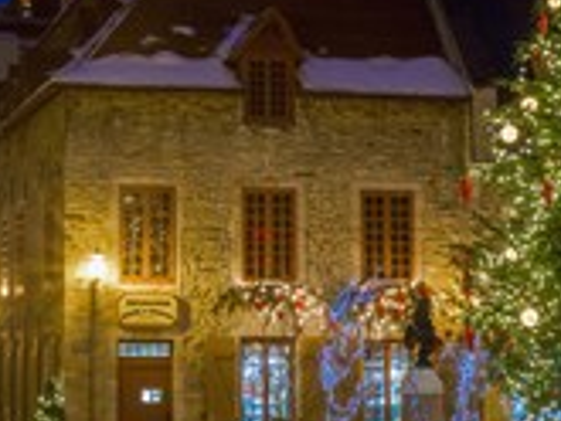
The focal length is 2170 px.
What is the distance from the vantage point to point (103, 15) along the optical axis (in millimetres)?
40043

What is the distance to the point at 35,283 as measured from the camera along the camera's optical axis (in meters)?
37.5

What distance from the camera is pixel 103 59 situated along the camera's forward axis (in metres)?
34.6

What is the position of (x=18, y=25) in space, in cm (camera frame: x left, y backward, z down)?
(791, -6696, -564)

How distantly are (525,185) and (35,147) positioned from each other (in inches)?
736

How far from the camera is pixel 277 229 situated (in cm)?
3536

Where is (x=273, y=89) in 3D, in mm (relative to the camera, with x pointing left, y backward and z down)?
(108, -35389, -1961)

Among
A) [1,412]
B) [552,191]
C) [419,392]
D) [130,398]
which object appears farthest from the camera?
[1,412]

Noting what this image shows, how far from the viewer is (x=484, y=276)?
2094 cm

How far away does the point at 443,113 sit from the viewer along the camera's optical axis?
36.0 metres

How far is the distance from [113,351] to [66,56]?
715 cm

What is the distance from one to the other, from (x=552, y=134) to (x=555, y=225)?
34.3 inches

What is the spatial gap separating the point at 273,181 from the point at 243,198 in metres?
0.57

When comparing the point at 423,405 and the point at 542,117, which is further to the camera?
the point at 423,405

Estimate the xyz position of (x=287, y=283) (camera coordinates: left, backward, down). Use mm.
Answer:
(-115, -35023, 1171)

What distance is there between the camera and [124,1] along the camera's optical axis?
37847 mm

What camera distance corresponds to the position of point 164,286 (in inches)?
1366

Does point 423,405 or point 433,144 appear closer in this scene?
point 423,405

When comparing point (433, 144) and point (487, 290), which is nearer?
point (487, 290)

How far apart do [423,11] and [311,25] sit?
7.37ft

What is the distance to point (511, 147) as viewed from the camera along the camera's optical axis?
926 inches

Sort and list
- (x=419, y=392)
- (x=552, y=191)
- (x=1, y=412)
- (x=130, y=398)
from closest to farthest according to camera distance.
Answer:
(x=552, y=191)
(x=419, y=392)
(x=130, y=398)
(x=1, y=412)

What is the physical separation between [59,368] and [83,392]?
76 centimetres
